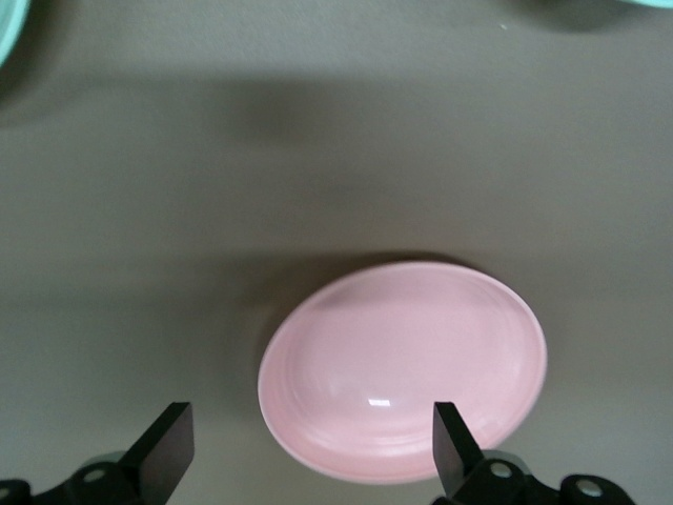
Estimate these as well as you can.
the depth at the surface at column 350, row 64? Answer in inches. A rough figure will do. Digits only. 8
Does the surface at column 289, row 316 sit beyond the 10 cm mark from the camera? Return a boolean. true
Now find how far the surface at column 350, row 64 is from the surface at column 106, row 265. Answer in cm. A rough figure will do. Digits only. 18
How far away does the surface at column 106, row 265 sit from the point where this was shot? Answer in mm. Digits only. 244
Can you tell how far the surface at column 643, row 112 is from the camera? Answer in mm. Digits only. 231
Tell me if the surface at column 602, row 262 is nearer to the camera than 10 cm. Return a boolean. false
